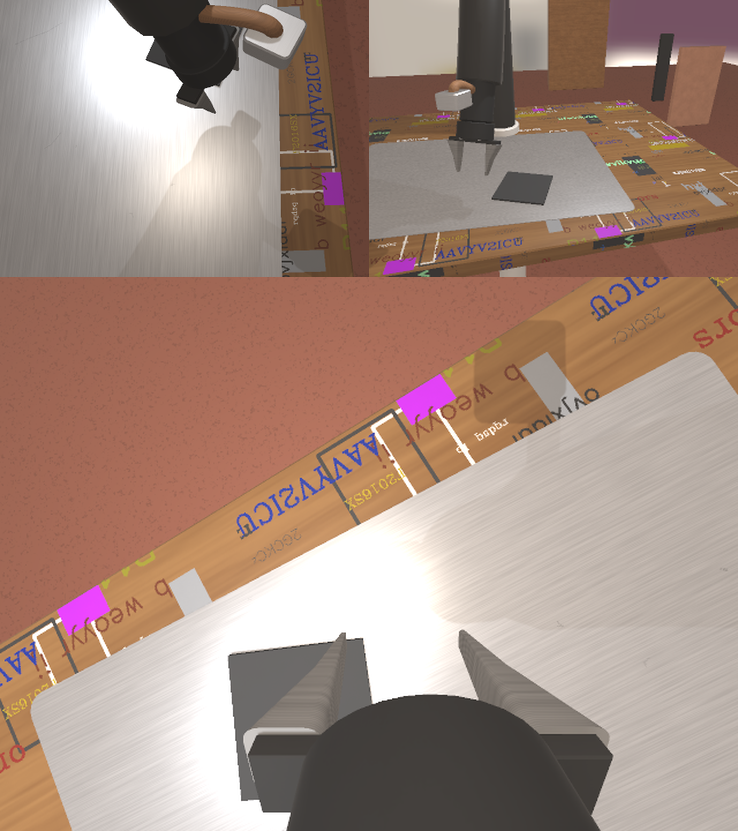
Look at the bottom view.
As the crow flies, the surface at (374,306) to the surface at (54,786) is 133.1 centimetres.
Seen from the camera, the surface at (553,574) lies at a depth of 17.2 centimetres.
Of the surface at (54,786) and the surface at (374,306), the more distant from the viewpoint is the surface at (374,306).
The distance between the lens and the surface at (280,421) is 94.1 centimetres.
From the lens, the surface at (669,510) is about 17.0 centimetres away.
